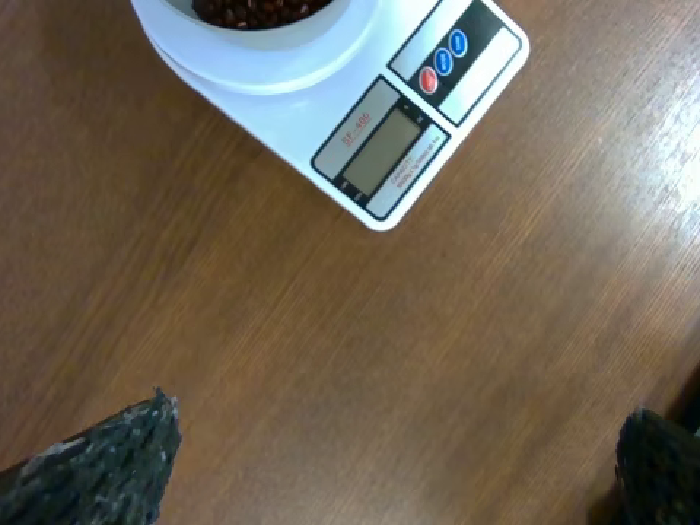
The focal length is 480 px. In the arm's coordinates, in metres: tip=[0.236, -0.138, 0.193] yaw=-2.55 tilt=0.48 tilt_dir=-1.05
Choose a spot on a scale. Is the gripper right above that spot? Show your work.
Scale: at (362, 88)
Going straight down, the gripper lands at: (392, 324)
Error right in the image ≈ -0.019 m
Error up in the image ≈ 0.140 m
Image right, in the arm's axes = (cos(yaw), sin(yaw)) = (cos(-2.55), sin(-2.55)) = (-0.830, -0.558)
Image up, in the arm's axes = (-sin(yaw), cos(yaw)) = (0.558, -0.830)
Move = error right * image right + error up * image up = -0.019 * (-0.830, -0.558) + 0.140 * (0.558, -0.830) = (0.094, -0.106) m
New position = tip + move = (0.236, -0.138) + (0.094, -0.106) = (0.330, -0.244) m
Distance to move = sqrt(0.094^2 + (-0.106)^2) = 0.142 m
Lined up (within 0.02 m)? 0.142 >= 0.02, so no
